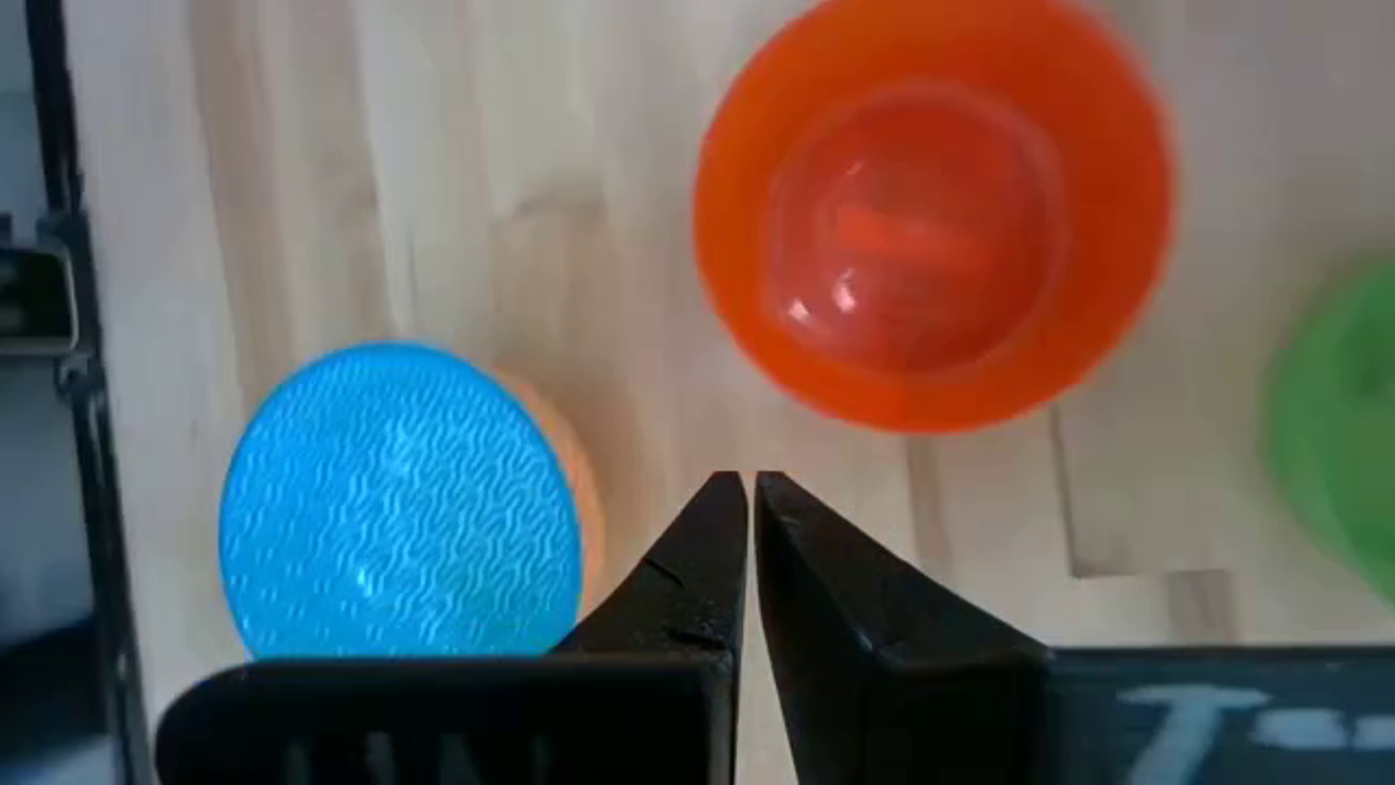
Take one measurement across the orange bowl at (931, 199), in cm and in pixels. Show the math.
Actual size ≈ 11.3 cm
Opposite edges: (696, 215), (1169, 215)
Size in pixels = 1169 - 696 = 473 px
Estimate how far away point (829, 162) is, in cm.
22.0
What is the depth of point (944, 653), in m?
0.06
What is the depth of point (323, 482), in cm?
20.3
